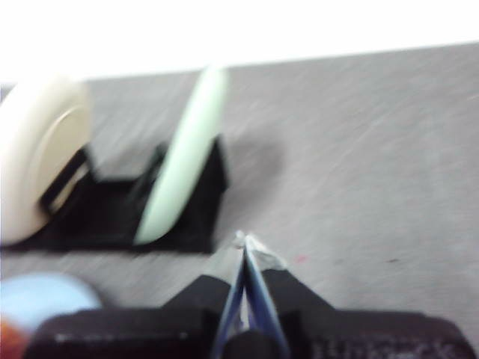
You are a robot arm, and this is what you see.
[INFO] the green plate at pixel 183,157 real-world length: 17.5 cm
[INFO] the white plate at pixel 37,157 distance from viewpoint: 32.1 cm
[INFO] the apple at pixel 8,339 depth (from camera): 25.0 cm
